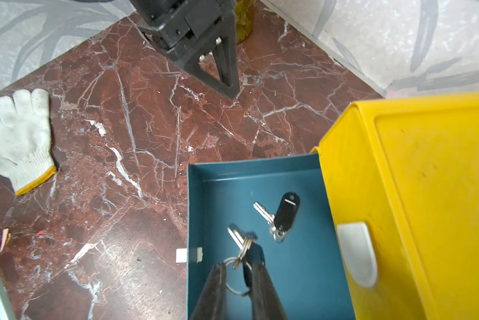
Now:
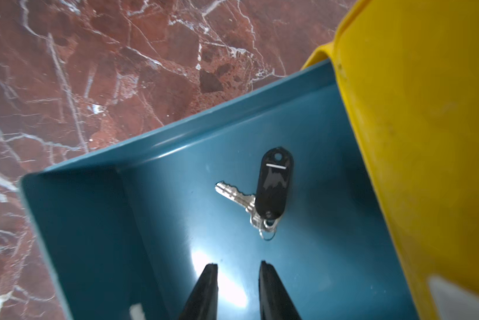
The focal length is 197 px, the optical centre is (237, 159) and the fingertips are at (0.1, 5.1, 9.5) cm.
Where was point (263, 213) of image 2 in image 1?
[277, 226]
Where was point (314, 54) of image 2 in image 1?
[313, 148]
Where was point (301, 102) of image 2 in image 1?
[309, 172]
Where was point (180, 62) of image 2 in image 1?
[244, 136]
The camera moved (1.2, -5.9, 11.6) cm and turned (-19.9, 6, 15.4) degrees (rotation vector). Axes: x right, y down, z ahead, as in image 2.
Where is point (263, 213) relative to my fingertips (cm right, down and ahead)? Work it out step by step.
Same point in image 1: (277, 226)
Lens distortion: small
Without the rotation = (277, 226) rotated by (19.9, -6, -15.4) degrees = (261, 146)
Disparity in y = 146 - 213 = -67 px
Pixels from centre = 146 - 159 = -13 px
Depth = (focal length * move down - pixels from centre * move ahead) / disparity = (197 * (-5.9) - (-13) * 11.6) / (-67) = (-1162.3 - (-150.8)) / (-67) = -1011.5 / (-67) = 15.1 cm
Right of the camera ≈ 2.0 cm
Down from the camera ≈ 3.9 cm
From the fingertips = (right, down, depth) - fingertips = (2.0, 3.9, 15.1) - (0.1, 5.1, 9.5) = (1.9, -1.2, 5.6) cm
Between the fingers? no
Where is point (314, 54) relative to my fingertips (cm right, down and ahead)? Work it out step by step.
Same point in image 1: (313, 148)
Lens distortion: small
Without the rotation = (313, 148) rotated by (19.9, -6, -15.4) degrees = (281, 58)
Disparity in x = 281 - 314 = -33 px
Pixels from centre = 281 - 237 = 44 px
Depth = (focal length * move right - pixels from centre * move ahead) / disparity = (197 * 1.2 - 44 * 11.6) / (-33) = (236.4 - 510.4) / (-33) = -274 / (-33) = 8.3 cm
Right of the camera ≈ 3.3 cm
Down from the camera ≈ -4.2 cm
From the fingertips = (right, down, depth) - fingertips = (3.3, -4.2, 8.3) - (0.1, 5.1, 9.5) = (3.2, -9.3, -1.2) cm
Between the fingers? no
